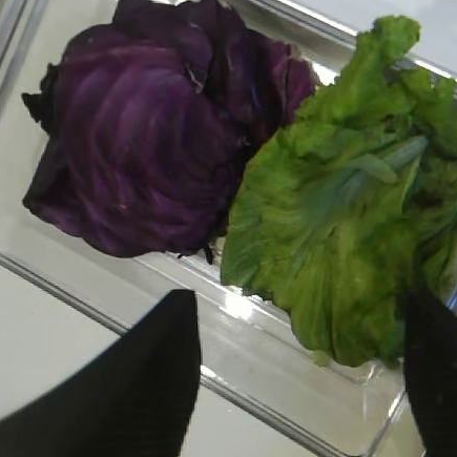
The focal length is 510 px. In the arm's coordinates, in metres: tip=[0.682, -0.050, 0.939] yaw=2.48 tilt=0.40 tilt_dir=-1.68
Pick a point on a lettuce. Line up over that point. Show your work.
Lettuce: pixel (358, 211)
Going straight down, the gripper lands at: (345, 268)
Error right in the image ~ 0.004 m
Error up in the image ~ 0.022 m
Image right, in the arm's axes = (cos(yaw), sin(yaw)) = (cos(2.48), sin(2.48)) = (-0.789, 0.614)
Image up, in the arm's axes = (-sin(yaw), cos(yaw)) = (-0.614, -0.789)
Move = error right * image right + error up * image up = 0.004 * (-0.789, 0.614) + 0.022 * (-0.614, -0.789) = (-0.017, -0.015) m
New position = tip + move = (0.682, -0.050) + (-0.017, -0.015) = (0.665, -0.065) m
Length of the move = sqrt((-0.017)**2 + (-0.015)**2) = 0.023 m
Already lined up (within 0.02 m)? 0.023 >= 0.02, so no
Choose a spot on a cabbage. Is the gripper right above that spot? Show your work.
Cabbage: pixel (138, 126)
Going straight down, the gripper lands at: (345, 268)
Error right in the image ~ -0.078 m
Error up in the image ~ 0.053 m
Image right, in the arm's axes = (cos(yaw), sin(yaw)) = (cos(2.48), sin(2.48)) = (-0.789, 0.614)
Image up, in the arm's axes = (-sin(yaw), cos(yaw)) = (-0.614, -0.789)
Move = error right * image right + error up * image up = -0.078 * (-0.789, 0.614) + 0.053 * (-0.614, -0.789) = (0.029, -0.090) m
New position = tip + move = (0.682, -0.050) + (0.029, -0.090) = (0.711, -0.140) m
Length of the move = sqrt(0.029**2 + (-0.090)**2) = 0.095 m
Lined up (within 0.02 m)? 0.095 >= 0.02, so no
